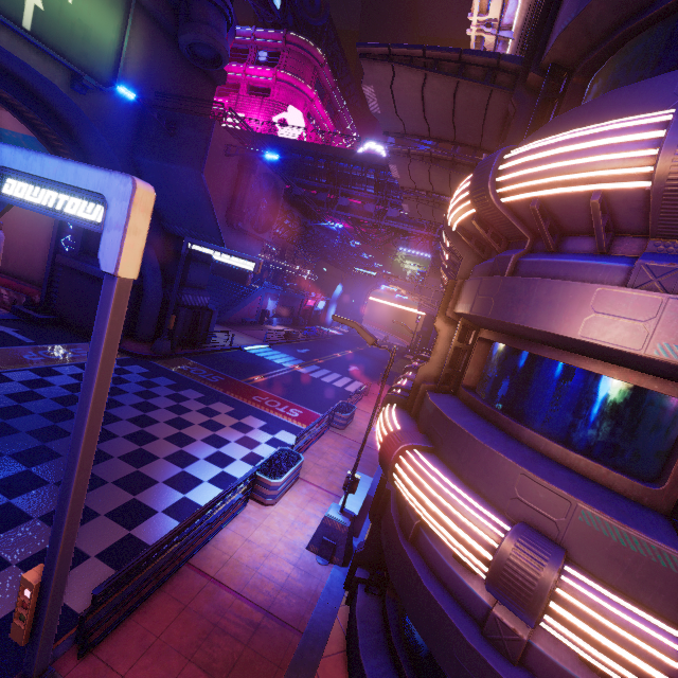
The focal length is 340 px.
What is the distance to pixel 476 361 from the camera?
255 inches

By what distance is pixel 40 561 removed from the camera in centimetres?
688

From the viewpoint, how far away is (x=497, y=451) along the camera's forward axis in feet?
14.8

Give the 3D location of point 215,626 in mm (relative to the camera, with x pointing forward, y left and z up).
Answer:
(6496, 2365, -5512)

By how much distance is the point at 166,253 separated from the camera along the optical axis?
23.6m

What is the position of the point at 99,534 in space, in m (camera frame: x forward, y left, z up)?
(7.88, 5.57, -4.54)

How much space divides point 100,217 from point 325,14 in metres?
58.5

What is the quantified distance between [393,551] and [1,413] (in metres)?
13.1

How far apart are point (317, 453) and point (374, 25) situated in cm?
8503

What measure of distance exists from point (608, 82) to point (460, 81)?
3.76 meters

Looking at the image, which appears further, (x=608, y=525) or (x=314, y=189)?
(x=314, y=189)

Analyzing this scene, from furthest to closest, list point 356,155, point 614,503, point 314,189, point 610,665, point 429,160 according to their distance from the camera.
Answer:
point 314,189 > point 356,155 > point 429,160 > point 614,503 > point 610,665

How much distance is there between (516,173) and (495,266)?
57.8 inches

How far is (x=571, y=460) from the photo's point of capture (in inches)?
167

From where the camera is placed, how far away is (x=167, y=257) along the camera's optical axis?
23.6 meters

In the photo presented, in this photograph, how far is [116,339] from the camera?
12.2ft

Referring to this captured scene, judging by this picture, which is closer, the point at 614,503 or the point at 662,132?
the point at 662,132

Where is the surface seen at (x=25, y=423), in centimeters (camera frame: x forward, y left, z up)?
(1095, 1011, -272)

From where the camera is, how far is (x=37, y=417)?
37.4ft

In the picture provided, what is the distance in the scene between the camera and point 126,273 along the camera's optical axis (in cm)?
356

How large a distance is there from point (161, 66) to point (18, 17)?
24.0ft

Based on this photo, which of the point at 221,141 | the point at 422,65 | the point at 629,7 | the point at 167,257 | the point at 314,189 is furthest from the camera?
the point at 314,189

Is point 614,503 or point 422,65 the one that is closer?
point 614,503
